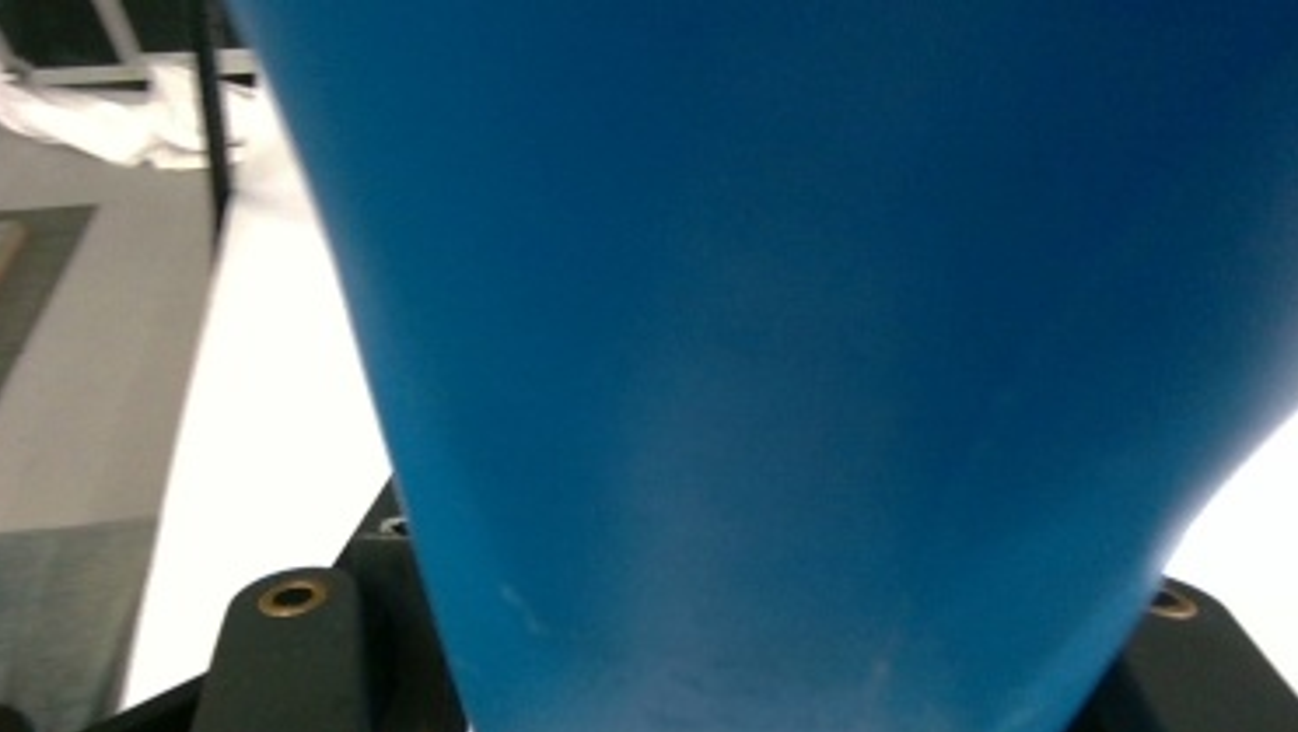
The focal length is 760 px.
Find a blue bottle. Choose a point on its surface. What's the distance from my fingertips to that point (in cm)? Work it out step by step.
Where the fingertips would meet: pixel (664, 463), depth ~ 11.2 cm
Blue bottle: pixel (809, 383), depth ~ 4.0 cm
Forward = object depth - fingertip depth = 4.0 - 11.2 = -7.2 cm
Right of the fingertips ~ 0.2 cm
Down from the fingertips ~ -0.8 cm
Total distance = sqrt(forward**2 + right**2 + down**2) = sqrt((-7.2)**2 + 0.2**2 + (-0.8)**2) = 7.2 cm
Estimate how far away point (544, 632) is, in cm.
5.7
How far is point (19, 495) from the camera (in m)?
1.037
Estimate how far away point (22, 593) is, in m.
0.396
